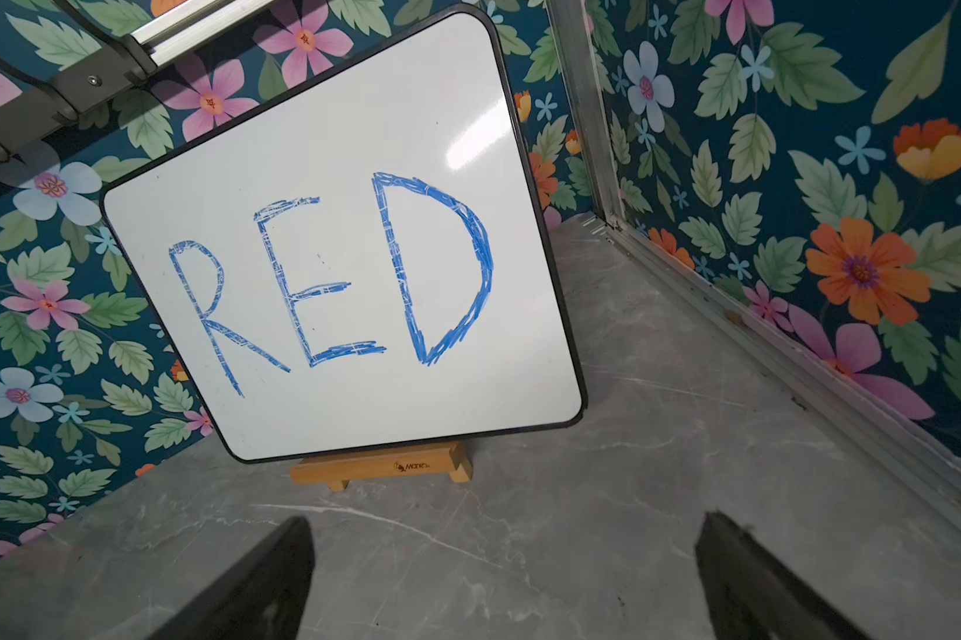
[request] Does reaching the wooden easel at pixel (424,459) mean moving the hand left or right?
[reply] Left.
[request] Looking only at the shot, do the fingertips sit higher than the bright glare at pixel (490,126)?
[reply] No.
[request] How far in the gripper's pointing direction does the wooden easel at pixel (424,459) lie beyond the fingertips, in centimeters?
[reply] 19.9 cm.
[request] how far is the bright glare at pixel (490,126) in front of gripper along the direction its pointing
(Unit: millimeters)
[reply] 232 mm.
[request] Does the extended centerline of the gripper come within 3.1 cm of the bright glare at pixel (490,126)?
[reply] No.
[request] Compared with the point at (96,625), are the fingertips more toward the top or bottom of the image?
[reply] Top.
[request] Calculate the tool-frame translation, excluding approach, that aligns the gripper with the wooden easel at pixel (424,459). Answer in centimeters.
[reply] 6.4 cm left, 18.0 cm down.
